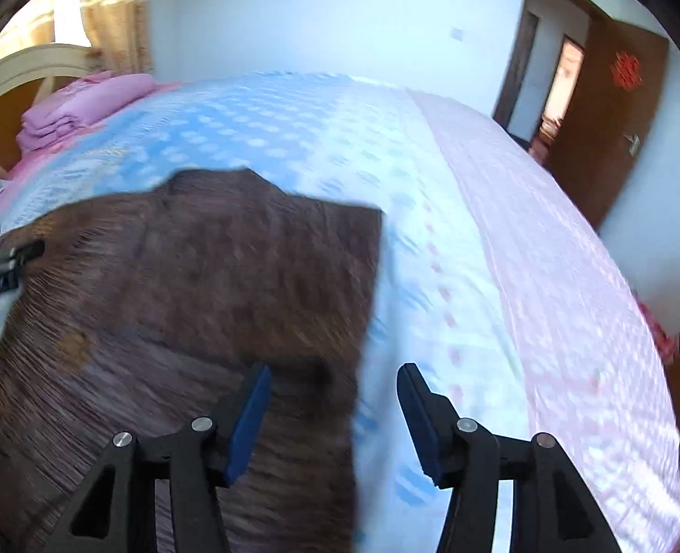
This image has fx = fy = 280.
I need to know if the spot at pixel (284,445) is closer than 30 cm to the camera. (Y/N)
Y
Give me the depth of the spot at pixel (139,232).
Roughly 24.5 cm
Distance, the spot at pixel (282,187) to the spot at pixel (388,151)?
Roughly 20.5 cm
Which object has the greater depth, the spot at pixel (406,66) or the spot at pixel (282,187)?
The spot at pixel (406,66)
